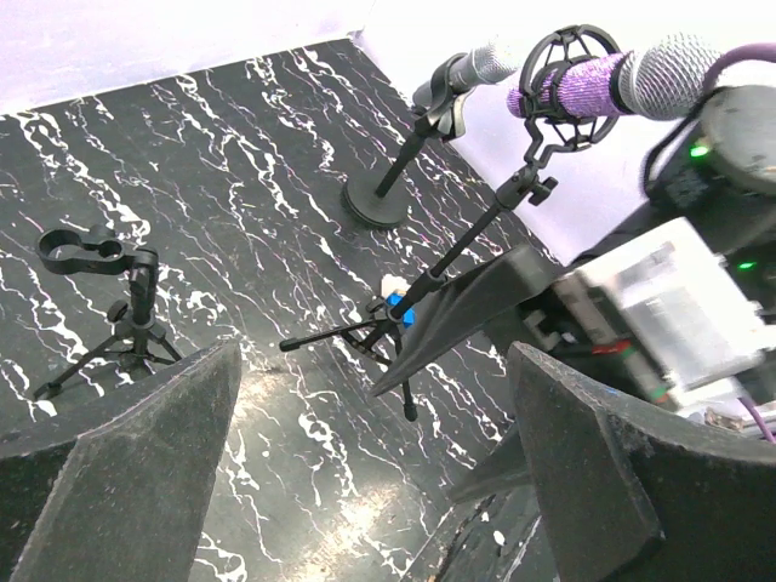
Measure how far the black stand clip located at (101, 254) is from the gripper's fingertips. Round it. 27 cm
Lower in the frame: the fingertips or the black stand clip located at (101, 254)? the fingertips
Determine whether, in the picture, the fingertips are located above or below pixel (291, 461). above
